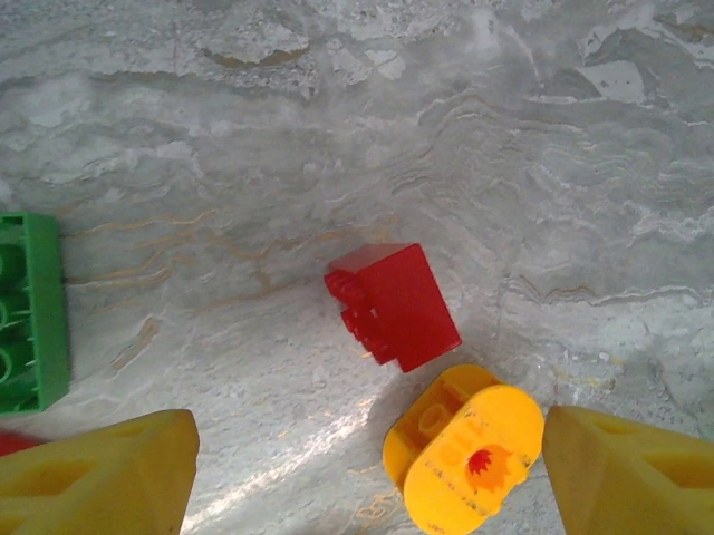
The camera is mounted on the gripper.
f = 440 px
The green brick @ (34, 318) would linger in the frame longest under a pan in which direction, right or left?
Answer:
left
To push the green brick @ (34, 318) away from the red lego @ (395, 312), which side of the green brick @ (34, 318) does my hand go on, left or right, from the camera's view?
Answer:
right
